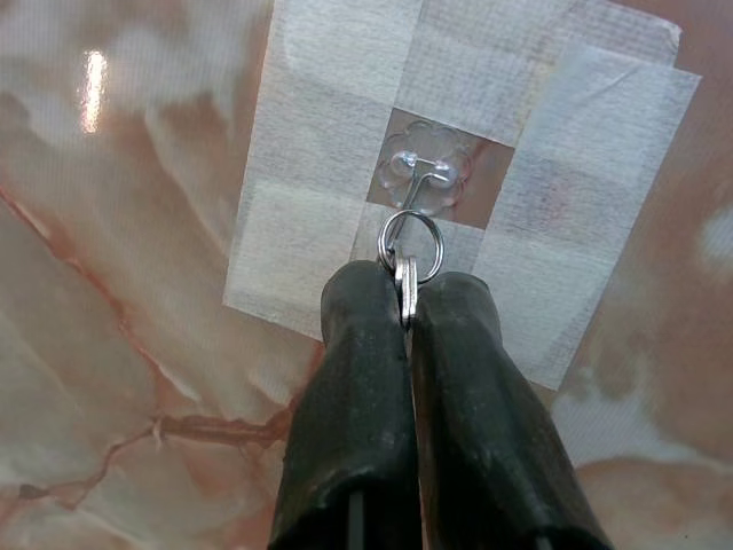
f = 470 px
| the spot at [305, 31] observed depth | 0.104 m |
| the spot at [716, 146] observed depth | 0.100 m |
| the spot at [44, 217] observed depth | 0.137 m |
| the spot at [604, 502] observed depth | 0.141 m |
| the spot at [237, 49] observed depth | 0.109 m |
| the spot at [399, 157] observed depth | 0.112 m |
